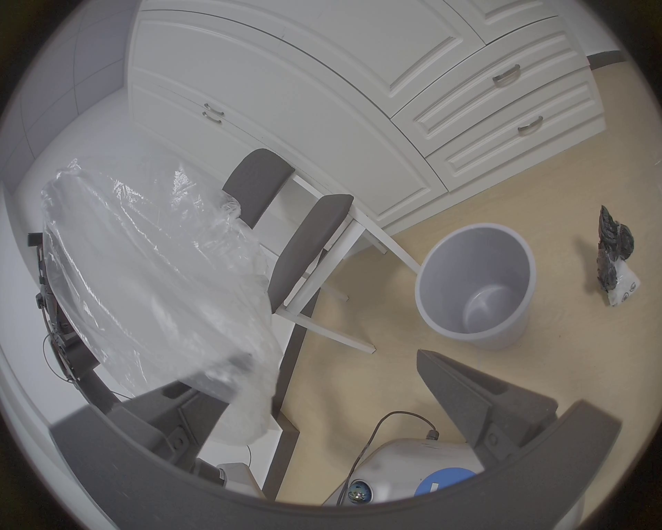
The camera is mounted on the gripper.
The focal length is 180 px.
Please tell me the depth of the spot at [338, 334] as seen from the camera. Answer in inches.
22.1

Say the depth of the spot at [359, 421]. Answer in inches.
19.6

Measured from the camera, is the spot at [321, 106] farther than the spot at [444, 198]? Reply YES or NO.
NO

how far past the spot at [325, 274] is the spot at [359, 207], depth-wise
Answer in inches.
14.2

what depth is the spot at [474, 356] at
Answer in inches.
13.7

